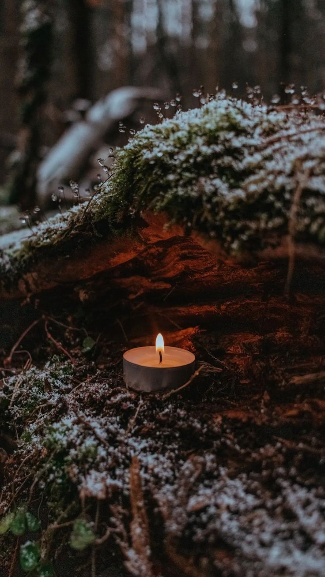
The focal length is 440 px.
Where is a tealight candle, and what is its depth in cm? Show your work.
Location: (157, 367)
Opposite edges: (123, 370), (194, 363)
Size in pixels = sqrt((194 - 123)^2 + (370 - 363)^2) = 71 px
True size ≈ 4.1 cm
Depth = focal length * true size / size in pixels = 440 * 4.1 / 71 = 25.4 cm
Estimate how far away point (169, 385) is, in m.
0.249
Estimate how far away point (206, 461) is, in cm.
21.2
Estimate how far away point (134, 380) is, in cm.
25.5
